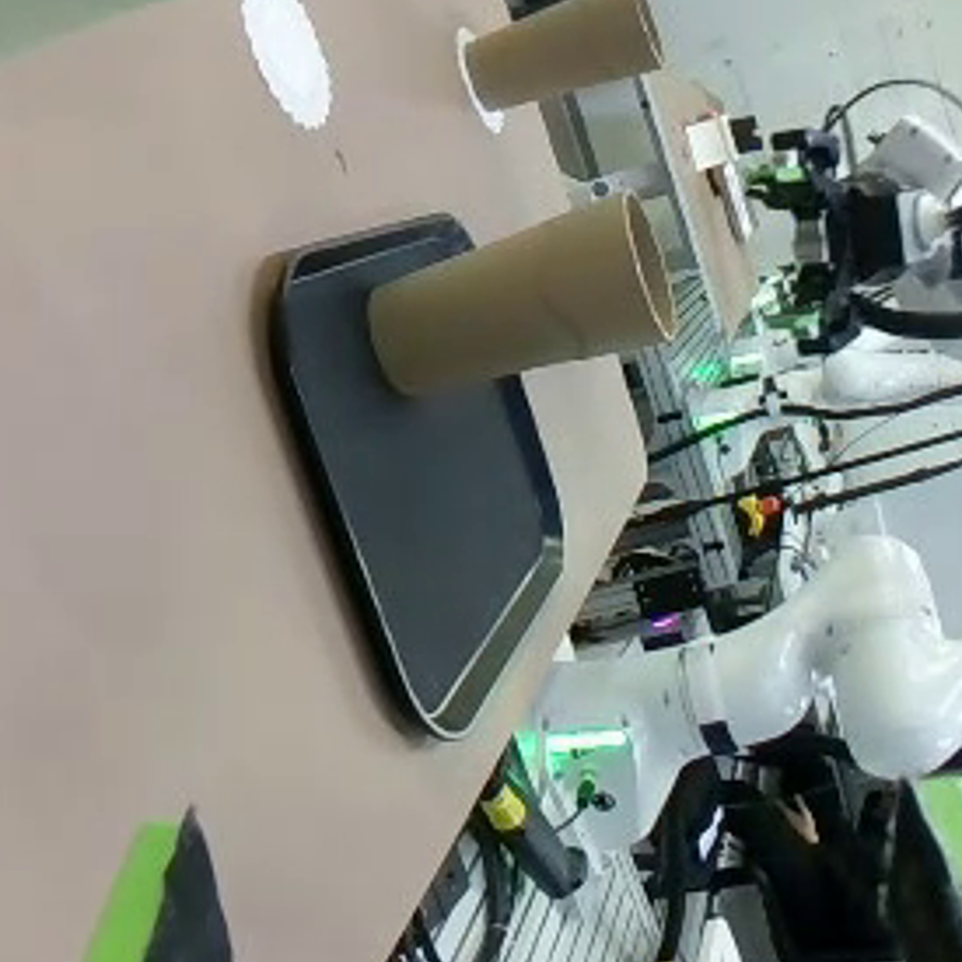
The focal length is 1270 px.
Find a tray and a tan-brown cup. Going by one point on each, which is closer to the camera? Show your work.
Tray: at (435, 487), depth ≈ 77.6 cm
Tan-brown cup: at (575, 288), depth ≈ 64.8 cm
Compare the depths: 64.8 < 77.6
Closer to the camera: tan-brown cup
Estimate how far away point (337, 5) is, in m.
0.840
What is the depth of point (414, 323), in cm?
67.7
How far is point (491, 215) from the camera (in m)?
1.095
